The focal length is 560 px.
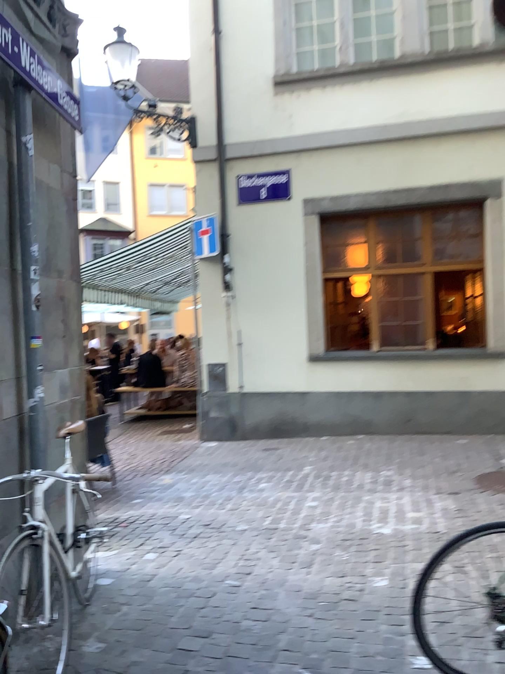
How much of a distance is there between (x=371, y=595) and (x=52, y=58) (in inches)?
137

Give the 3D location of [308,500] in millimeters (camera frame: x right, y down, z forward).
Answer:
(476, 1439, 4723)

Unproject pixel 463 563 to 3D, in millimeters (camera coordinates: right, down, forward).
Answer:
(1208, 1334, 3195)

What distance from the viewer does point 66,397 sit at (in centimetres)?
318

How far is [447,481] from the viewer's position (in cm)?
497

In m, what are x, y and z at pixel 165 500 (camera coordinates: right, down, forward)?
(-0.76, 1.52, 4.98)

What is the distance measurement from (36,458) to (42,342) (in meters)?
0.62

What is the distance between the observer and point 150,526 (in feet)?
13.9

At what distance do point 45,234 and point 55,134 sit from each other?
0.61 m

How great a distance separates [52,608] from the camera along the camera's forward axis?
2.12m

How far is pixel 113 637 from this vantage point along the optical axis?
2588 mm

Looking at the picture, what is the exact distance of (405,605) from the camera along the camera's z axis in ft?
9.19

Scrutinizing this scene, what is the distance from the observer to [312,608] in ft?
9.19

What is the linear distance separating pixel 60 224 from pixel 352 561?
8.67 ft

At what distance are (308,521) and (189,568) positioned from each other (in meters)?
1.14

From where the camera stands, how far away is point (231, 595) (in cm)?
298

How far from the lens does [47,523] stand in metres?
2.24
